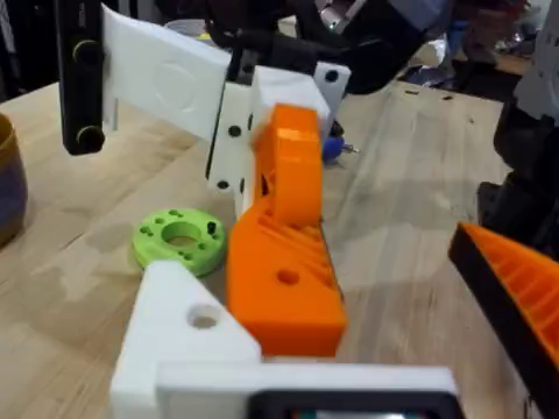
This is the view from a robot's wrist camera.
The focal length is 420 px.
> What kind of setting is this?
A cluttered workshop or workbench
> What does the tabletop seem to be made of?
The tabletop seems to be made of light-coloured wood.
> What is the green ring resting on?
The green ring is resting on the table.
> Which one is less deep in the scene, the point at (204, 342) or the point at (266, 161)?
The point at (204, 342)
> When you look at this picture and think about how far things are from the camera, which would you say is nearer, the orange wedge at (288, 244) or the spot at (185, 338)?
The spot at (185, 338)
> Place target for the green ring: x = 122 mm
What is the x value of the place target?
The place target's x value is 122 mm.
